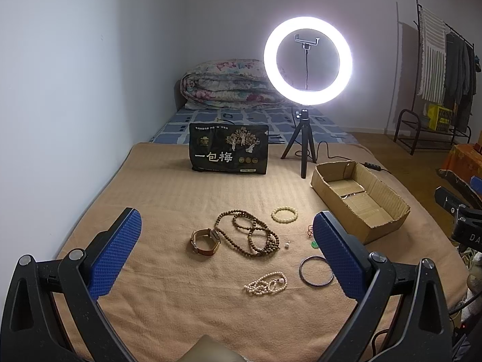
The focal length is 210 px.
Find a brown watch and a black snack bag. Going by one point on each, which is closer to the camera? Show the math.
Brown watch: at (206, 232), depth ≈ 40.6 cm
Black snack bag: at (217, 146), depth ≈ 62.0 cm
Depths: 40.6 < 62.0
Closer to the camera: brown watch
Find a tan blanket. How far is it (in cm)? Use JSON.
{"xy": [170, 295], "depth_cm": 28.0}
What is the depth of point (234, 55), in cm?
164.0
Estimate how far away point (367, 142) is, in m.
1.667
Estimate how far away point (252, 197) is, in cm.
52.4
